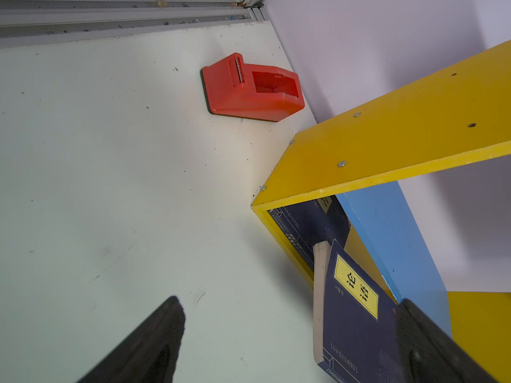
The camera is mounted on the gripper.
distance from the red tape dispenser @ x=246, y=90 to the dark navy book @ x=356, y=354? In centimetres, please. 32.0 cm.
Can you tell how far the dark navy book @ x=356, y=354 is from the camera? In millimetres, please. 271 mm.
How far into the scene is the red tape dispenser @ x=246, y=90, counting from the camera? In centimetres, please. 32.3 cm.
